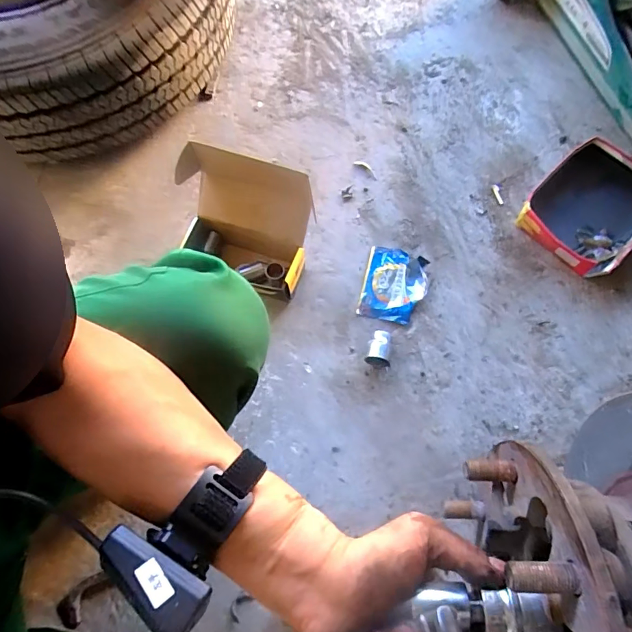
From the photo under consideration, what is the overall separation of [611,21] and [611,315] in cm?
53.2

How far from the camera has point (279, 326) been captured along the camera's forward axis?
2.229 feet

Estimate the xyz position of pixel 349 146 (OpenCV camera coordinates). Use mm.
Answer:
(61, -303, 781)

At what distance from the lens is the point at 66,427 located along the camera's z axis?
26.2 centimetres

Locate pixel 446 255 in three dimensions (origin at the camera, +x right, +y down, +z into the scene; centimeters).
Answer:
(21.4, -10.0, 70.8)

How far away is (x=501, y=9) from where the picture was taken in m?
0.899

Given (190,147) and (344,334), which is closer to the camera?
(190,147)

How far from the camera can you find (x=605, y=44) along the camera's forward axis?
77.5 cm

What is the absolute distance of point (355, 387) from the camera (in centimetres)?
64.9

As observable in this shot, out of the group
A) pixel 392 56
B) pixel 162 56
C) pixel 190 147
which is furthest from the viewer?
pixel 392 56

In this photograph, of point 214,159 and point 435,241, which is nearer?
point 214,159

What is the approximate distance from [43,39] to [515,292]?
2.523 feet

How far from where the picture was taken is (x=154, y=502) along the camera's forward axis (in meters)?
0.269

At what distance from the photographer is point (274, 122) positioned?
31.76 inches

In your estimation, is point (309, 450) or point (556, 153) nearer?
point (309, 450)

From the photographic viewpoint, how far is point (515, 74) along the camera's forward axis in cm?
82.4

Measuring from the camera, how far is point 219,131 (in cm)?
79.4

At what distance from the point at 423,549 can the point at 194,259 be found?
0.280 metres

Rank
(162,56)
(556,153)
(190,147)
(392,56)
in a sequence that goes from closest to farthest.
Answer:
(190,147) < (162,56) < (556,153) < (392,56)

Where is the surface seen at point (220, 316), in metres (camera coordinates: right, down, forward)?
(-0.071, 0.000, 0.331)

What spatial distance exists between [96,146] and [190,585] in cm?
71.0

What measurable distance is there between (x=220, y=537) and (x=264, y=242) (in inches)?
19.19

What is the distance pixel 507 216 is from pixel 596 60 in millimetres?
363
